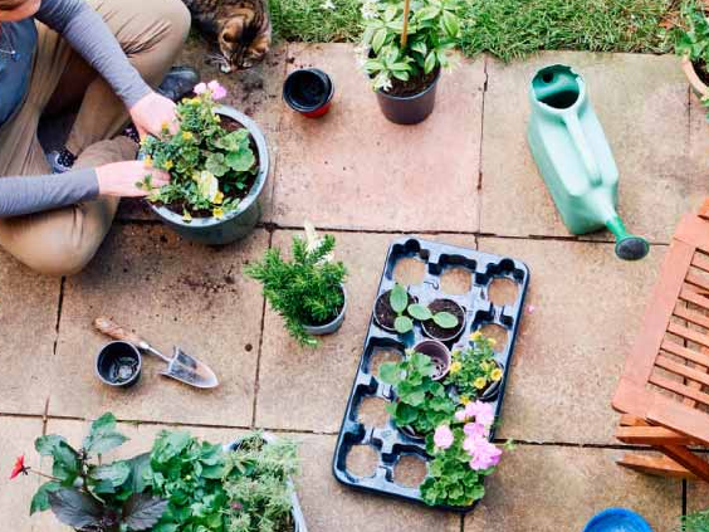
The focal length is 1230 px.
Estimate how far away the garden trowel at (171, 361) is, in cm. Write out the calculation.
Edge pixels: (94, 327), (218, 379)
True size ≈ 39.9 cm
Size in the image = √((218 - 94)² + (379 - 327)²) = 134 px
Distance = focal length · true size / size in the image = 1230 · 39.9 / 134 = 366.2 cm
